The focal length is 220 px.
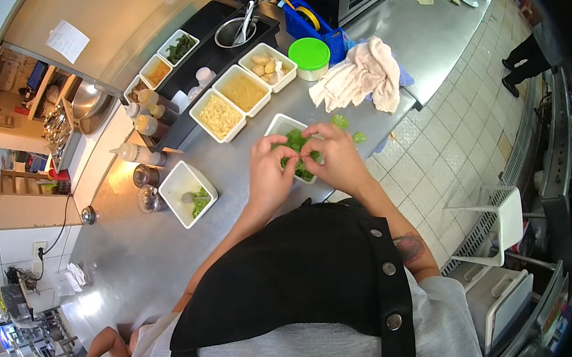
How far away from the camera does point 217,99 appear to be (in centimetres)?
51.8

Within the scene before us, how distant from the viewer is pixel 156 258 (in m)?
0.58

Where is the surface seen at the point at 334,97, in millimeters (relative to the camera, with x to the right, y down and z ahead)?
(125, -201, 506)

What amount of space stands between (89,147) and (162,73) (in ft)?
1.79

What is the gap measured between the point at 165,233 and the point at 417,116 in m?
1.66

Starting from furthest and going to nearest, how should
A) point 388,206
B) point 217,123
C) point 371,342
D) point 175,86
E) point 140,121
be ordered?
point 175,86
point 217,123
point 140,121
point 388,206
point 371,342

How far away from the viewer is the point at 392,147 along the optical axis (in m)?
1.31

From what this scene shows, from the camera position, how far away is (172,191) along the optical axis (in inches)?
20.87

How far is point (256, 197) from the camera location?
33.5 cm

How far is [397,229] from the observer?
315 millimetres

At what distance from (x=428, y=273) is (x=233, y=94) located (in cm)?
58.3

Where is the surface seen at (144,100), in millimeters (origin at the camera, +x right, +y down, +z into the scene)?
(-351, -207, 439)

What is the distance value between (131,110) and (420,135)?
159.1cm

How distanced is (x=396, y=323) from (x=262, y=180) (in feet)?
0.87

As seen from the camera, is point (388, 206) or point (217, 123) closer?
point (388, 206)

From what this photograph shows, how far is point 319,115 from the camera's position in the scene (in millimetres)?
528

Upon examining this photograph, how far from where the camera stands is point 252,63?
20.46 inches

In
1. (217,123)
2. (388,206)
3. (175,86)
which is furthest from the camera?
(175,86)

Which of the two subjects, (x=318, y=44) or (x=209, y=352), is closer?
(x=209, y=352)

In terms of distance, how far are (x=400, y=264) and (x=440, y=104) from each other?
1.67m

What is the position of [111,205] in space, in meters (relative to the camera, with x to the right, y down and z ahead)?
(-0.661, 0.096, 0.628)

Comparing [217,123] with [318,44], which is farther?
[217,123]

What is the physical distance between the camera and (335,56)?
0.50 m
